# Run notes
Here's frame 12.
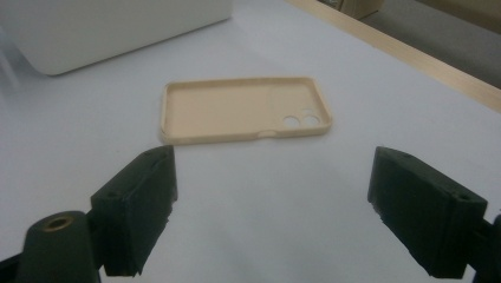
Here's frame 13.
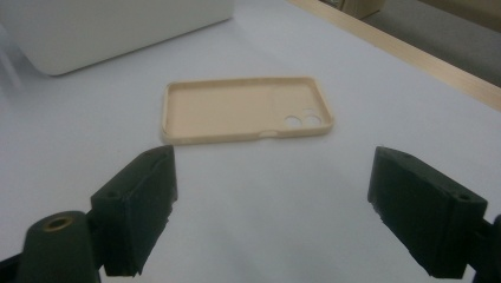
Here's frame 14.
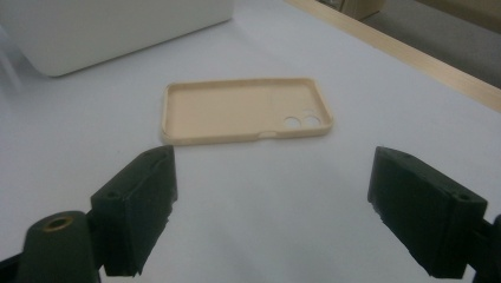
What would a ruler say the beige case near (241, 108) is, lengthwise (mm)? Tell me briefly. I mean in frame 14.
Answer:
About 170 millimetres.
